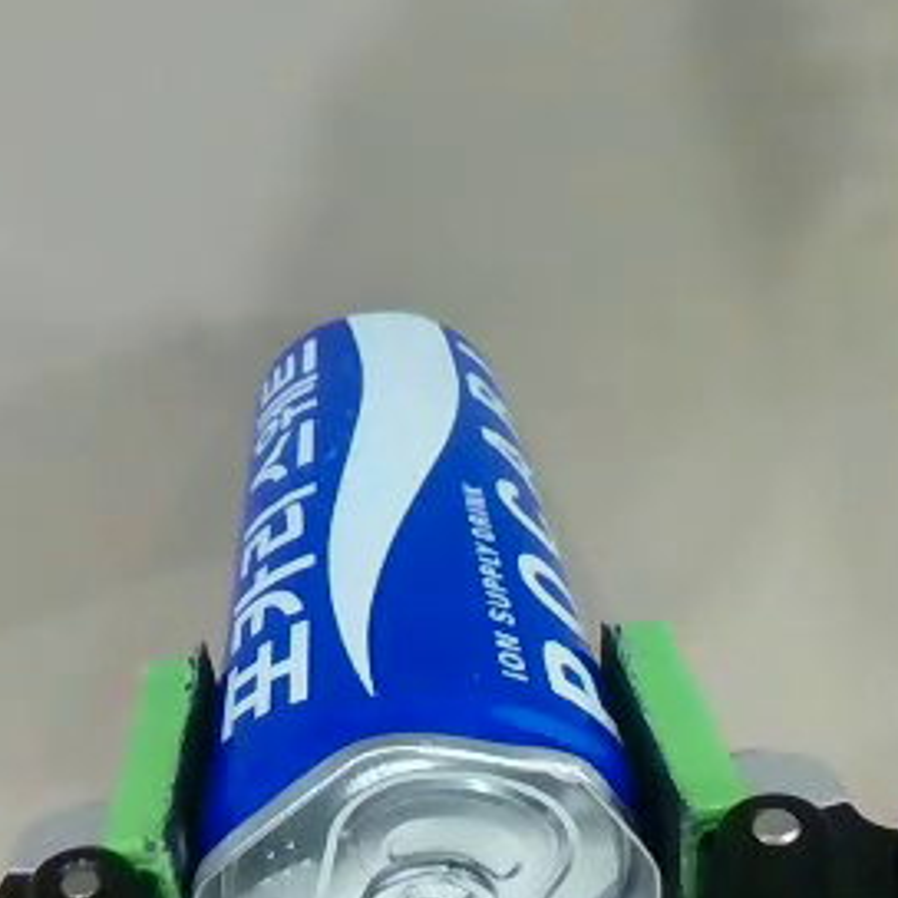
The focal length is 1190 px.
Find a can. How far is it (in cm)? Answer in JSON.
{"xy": [420, 846], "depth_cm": 11.2}
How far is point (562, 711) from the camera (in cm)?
11.8
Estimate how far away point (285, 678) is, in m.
0.124
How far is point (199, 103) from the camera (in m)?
0.245
